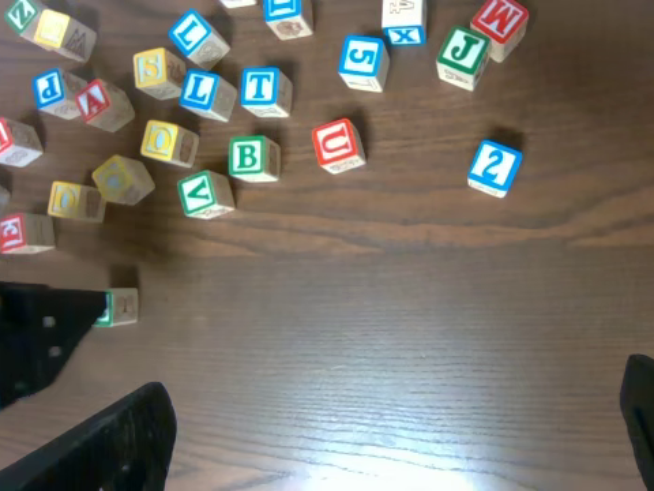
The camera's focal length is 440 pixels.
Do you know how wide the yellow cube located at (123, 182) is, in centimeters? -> Around 4 centimeters across.
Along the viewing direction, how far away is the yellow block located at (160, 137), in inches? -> Depth: 14 inches.
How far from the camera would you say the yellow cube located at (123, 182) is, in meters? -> 0.37 meters from the camera.
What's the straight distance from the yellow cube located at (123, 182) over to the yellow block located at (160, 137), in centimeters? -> It comes to 5 centimeters.
